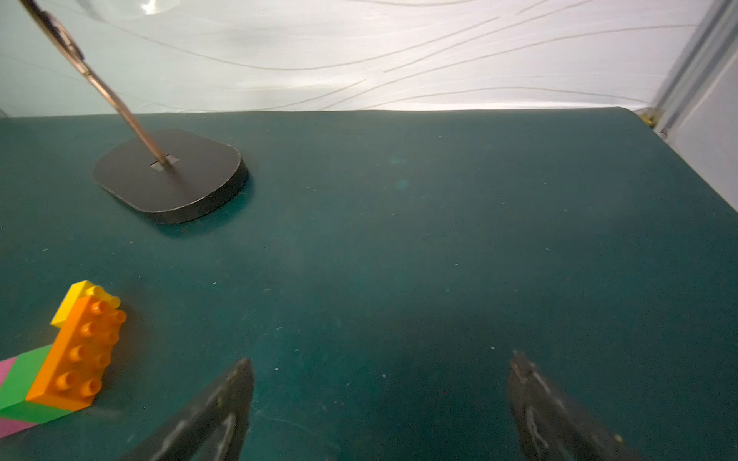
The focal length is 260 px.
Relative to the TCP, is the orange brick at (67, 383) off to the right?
No.
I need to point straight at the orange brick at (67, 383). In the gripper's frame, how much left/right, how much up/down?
0.198 m left, then 0.072 m down.
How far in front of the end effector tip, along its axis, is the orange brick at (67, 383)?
About 0.044 m.
